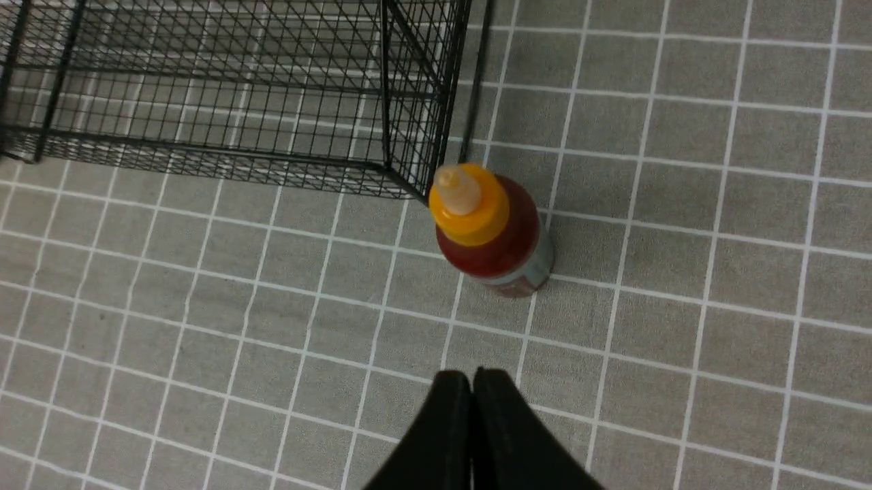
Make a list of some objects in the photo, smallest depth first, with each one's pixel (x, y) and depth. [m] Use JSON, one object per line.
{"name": "sauce bottle", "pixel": [488, 227], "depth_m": 0.254}
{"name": "black wire basket", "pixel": [349, 96], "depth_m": 0.429}

